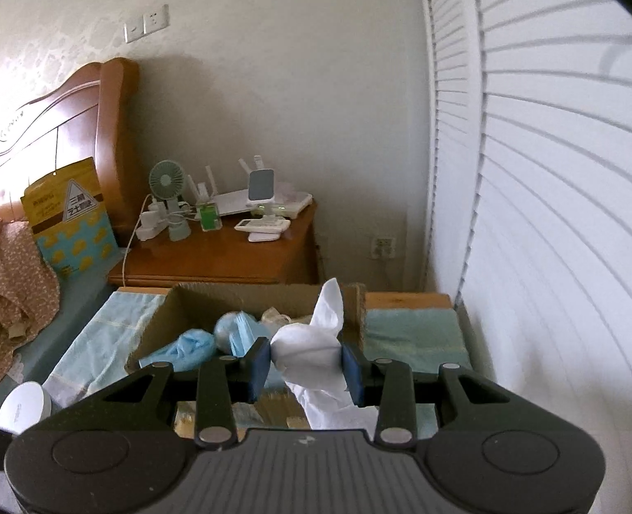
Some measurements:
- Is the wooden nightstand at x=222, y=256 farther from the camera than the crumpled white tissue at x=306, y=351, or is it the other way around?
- The wooden nightstand
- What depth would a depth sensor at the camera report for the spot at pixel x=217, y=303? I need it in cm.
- 35.0 cm
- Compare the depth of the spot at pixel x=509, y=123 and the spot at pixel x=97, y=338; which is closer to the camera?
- The spot at pixel x=509, y=123
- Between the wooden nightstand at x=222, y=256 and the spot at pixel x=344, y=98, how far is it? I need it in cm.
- 52.4 cm
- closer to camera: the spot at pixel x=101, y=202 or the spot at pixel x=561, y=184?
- The spot at pixel x=561, y=184
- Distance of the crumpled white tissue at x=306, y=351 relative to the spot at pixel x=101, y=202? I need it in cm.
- 88.7 cm
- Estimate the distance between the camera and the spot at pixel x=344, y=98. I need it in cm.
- 75.0 cm
